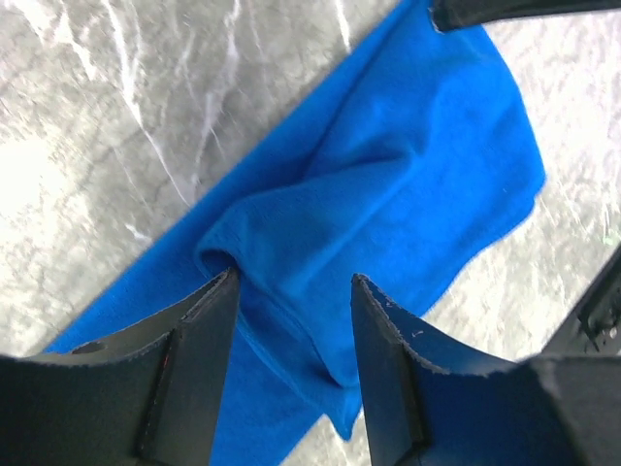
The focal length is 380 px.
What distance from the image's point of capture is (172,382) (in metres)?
0.080

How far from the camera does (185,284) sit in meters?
0.175

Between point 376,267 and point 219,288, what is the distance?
11.5cm

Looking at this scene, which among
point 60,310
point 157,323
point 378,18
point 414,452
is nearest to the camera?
point 414,452

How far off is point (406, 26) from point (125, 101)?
0.456 ft

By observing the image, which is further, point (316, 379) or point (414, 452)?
point (316, 379)

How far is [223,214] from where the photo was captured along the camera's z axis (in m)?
0.163

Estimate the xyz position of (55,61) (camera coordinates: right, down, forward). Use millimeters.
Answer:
(-93, -64, 138)

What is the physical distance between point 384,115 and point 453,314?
0.531ft

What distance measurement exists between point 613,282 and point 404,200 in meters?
0.294

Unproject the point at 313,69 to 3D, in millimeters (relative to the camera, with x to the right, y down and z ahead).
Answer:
(2, -80, 183)

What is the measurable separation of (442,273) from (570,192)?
0.157 m

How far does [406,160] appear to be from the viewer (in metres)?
0.183

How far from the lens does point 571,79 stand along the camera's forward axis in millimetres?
274

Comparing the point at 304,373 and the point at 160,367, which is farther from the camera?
the point at 304,373

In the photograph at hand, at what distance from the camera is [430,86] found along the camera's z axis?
190 mm

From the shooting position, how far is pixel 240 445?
21.2cm

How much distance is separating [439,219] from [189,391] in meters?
0.178

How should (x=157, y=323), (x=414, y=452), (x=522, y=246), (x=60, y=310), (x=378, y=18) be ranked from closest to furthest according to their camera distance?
(x=414, y=452) < (x=157, y=323) < (x=60, y=310) < (x=378, y=18) < (x=522, y=246)

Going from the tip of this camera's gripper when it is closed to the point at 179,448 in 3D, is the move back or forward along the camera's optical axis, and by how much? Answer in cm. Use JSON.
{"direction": "back", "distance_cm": 6.4}

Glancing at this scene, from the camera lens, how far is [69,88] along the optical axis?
141 millimetres

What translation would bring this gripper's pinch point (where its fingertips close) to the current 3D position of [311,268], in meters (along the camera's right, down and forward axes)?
(0.007, -0.002, 0.036)

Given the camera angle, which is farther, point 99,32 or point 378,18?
point 378,18

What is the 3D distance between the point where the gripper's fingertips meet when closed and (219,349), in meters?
0.041

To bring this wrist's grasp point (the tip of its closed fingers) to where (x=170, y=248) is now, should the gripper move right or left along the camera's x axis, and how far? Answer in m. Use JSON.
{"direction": "left", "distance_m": 0.056}

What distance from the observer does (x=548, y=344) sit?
1.157ft

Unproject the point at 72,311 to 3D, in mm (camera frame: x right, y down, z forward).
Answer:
(-101, 32, 160)
